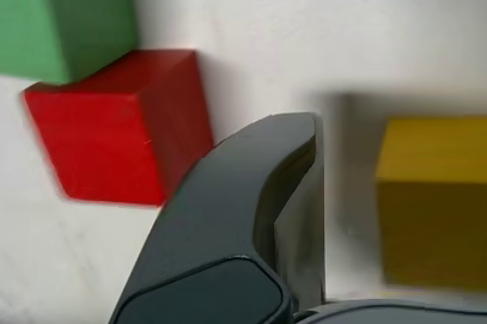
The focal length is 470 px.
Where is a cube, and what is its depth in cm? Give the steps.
Position in the image: (125, 132)
Opposite edges: (49, 160), (206, 108)
Apparent size = √((206 - 49)² + (160 - 108)²) = 165 px
Real size ≈ 5.4 cm
Distance = focal length × real size / apparent size = 470 × 5.4 / 165 = 15.4 cm
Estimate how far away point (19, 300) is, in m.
0.281
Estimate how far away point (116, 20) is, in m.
0.150
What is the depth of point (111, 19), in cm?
14.7
